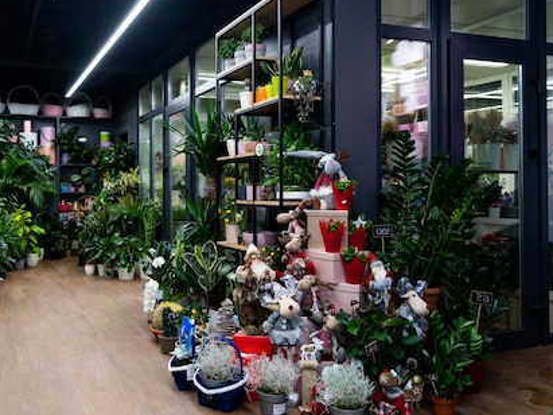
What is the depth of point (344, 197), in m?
3.230
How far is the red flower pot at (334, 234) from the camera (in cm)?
315.8
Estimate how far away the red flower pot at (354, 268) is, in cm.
307.0
